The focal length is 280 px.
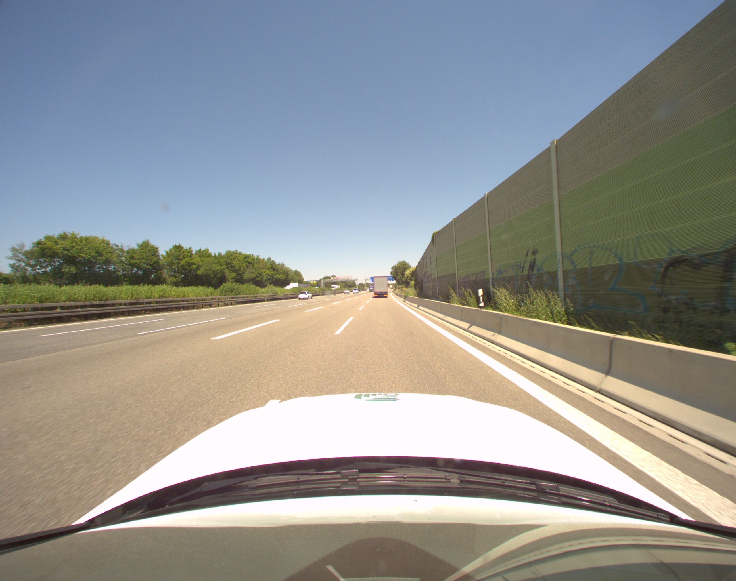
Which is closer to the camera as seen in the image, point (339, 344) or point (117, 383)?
point (117, 383)

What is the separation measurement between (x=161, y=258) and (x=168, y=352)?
65.1m

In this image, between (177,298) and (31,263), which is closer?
(177,298)

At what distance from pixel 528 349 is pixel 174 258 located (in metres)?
68.0

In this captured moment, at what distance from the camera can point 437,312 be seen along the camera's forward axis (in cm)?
1502

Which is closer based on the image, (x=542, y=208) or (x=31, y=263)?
(x=542, y=208)

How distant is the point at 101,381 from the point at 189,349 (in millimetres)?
2751

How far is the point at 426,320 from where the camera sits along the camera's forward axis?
13526 millimetres

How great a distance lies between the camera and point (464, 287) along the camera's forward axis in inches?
572

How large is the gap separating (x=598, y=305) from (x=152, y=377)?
31.3 feet

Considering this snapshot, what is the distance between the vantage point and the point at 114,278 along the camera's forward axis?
143 feet

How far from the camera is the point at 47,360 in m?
6.80

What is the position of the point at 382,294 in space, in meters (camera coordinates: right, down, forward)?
(1.69, 1.13, 51.65)

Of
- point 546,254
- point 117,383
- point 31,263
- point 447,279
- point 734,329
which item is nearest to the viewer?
point 734,329

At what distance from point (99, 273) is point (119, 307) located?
31.9m

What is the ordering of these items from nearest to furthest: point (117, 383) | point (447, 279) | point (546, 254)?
point (117, 383) < point (546, 254) < point (447, 279)

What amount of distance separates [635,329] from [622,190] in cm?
287

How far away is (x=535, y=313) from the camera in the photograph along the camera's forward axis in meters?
6.56

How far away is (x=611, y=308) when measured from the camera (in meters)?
6.00

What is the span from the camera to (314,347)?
748 centimetres

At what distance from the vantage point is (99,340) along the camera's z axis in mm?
9525

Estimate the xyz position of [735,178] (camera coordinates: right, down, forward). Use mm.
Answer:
(5076, -1528, 3853)

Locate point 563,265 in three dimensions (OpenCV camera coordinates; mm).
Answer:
(5147, -619, 7444)
